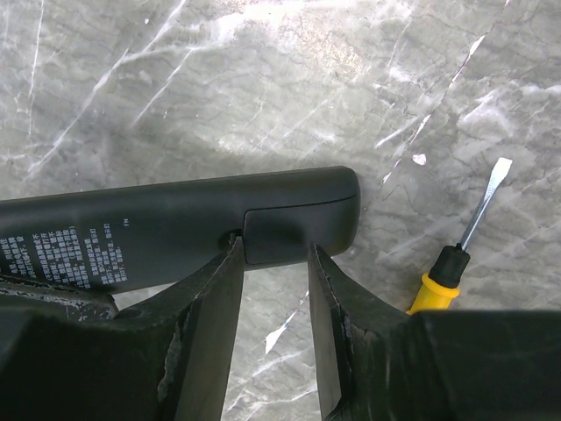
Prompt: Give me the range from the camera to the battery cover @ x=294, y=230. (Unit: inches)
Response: Depth: 6 in.

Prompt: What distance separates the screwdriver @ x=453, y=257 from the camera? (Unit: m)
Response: Approximately 0.17 m.

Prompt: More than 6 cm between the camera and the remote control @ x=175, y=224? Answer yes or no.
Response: yes

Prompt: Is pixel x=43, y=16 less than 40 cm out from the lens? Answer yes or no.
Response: yes

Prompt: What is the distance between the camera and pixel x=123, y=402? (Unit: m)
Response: 0.05 m.

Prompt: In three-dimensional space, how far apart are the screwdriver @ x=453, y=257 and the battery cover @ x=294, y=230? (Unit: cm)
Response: 8 cm

